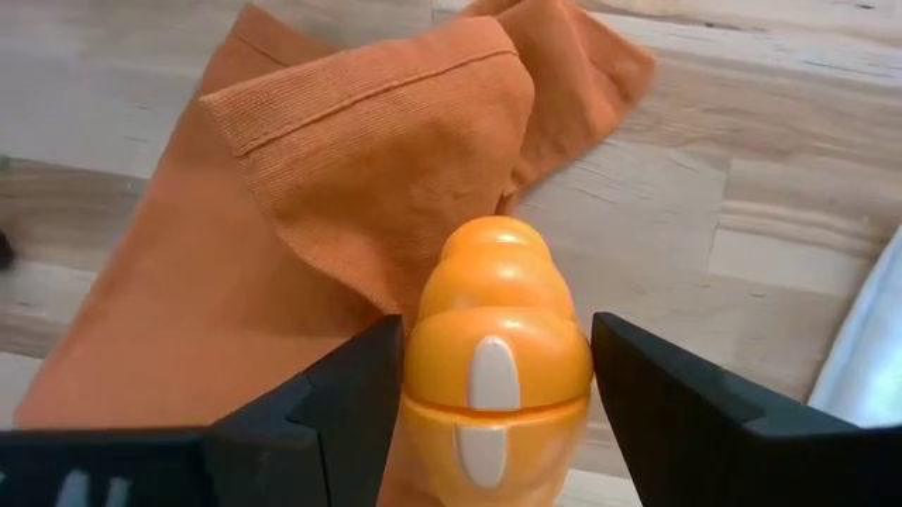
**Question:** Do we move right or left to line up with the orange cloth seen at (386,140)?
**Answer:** Left.

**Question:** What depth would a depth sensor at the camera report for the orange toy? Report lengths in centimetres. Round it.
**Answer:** Around 9cm.

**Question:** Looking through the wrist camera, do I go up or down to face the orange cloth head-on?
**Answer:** Up.

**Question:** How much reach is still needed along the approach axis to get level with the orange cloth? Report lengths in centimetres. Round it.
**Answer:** Around 3cm.

